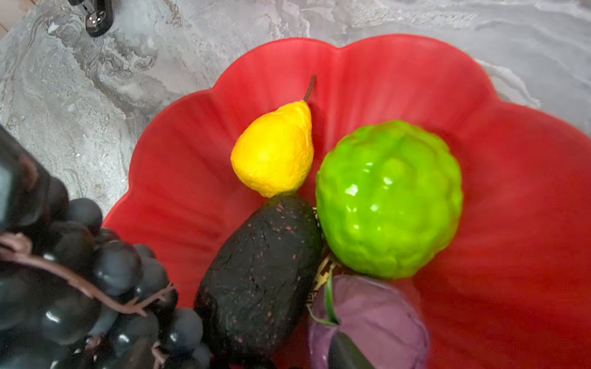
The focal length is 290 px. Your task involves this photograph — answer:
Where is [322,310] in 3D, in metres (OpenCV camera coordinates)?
(0.011, 0.053, 0.132)

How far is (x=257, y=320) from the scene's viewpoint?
12.9cm

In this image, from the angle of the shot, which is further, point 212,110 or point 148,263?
point 212,110

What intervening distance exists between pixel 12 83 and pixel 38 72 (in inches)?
1.78

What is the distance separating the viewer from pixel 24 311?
0.218 feet

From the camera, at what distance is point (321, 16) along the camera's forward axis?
279mm

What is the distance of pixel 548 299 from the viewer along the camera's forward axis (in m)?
0.142

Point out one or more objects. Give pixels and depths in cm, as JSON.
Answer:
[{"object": "grapes", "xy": [24, 304], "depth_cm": 6.6}, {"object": "green ball", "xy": [390, 198], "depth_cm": 12.9}, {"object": "avocado", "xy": [258, 274], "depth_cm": 13.7}, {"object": "red bowl", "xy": [532, 203], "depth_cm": 15.9}, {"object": "tabletop", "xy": [112, 114], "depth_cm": 26.8}]

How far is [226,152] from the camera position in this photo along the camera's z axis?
209mm

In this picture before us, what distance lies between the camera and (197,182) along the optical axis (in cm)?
20.2

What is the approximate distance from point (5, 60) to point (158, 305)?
0.492 metres

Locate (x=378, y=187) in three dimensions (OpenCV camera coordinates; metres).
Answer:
(0.033, 0.001, 0.131)

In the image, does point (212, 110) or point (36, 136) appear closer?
point (212, 110)

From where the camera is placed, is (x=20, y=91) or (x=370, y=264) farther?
(x=20, y=91)

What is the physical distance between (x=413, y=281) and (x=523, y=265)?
47 millimetres

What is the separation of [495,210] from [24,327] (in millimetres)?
205

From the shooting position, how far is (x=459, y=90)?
0.175 m

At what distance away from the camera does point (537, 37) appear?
23.9cm
